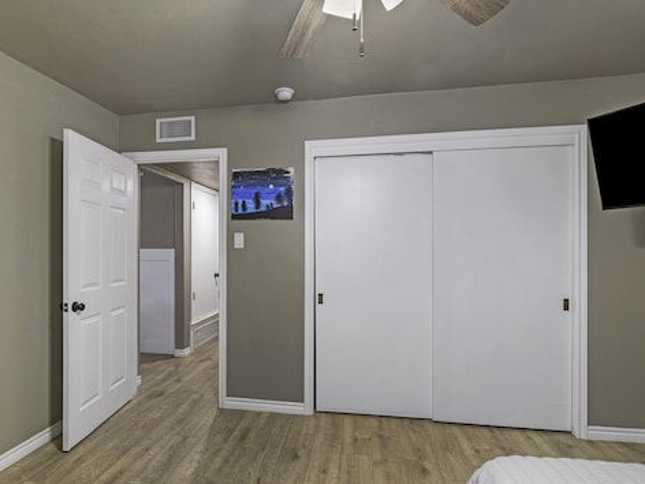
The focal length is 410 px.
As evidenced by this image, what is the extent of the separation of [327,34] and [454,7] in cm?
85

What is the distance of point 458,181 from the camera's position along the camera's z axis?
2985 mm

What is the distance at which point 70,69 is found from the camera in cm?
242

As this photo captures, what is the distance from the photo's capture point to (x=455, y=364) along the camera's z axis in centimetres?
295

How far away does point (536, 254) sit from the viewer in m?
2.92

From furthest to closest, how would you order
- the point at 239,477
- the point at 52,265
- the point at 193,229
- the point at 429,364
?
the point at 193,229
the point at 429,364
the point at 52,265
the point at 239,477

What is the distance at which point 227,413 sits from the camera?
3.00m

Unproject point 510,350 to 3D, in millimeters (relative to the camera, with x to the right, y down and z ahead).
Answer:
(1278, 753, 2912)

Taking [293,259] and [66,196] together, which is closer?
[66,196]

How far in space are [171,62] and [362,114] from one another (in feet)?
4.48

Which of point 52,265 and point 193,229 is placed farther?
point 193,229

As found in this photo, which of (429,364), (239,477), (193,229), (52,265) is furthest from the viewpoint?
(193,229)

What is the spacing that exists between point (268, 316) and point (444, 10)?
219 cm

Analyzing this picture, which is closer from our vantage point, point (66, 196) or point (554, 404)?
point (66, 196)

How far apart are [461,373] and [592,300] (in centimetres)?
96

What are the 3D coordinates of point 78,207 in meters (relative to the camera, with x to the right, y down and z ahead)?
(-1.54, -0.22, 2.45)

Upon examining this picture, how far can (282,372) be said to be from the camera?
305 cm

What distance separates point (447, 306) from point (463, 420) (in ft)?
2.66

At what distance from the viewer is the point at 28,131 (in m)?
2.36

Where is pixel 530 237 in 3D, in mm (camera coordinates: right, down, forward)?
(1398, -26, 2922)

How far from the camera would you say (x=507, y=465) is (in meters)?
1.37

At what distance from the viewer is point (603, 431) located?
2792 mm

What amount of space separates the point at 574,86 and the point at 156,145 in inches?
119
